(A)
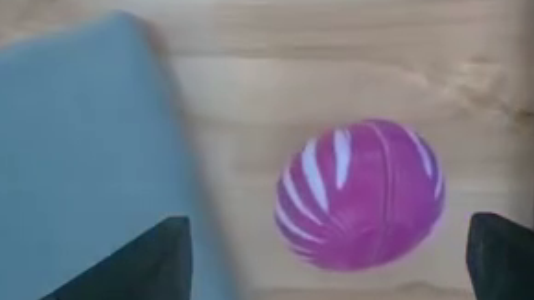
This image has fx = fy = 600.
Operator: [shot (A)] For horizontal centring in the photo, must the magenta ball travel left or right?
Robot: left
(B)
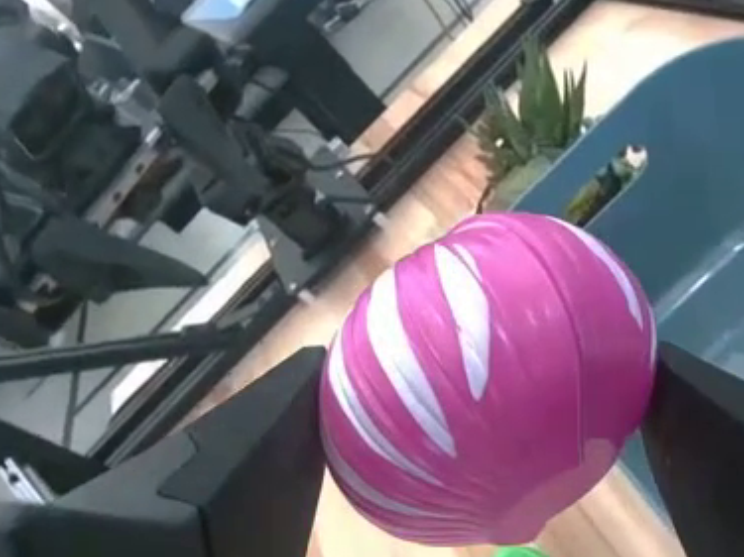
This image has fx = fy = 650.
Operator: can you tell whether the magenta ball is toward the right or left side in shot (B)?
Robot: right
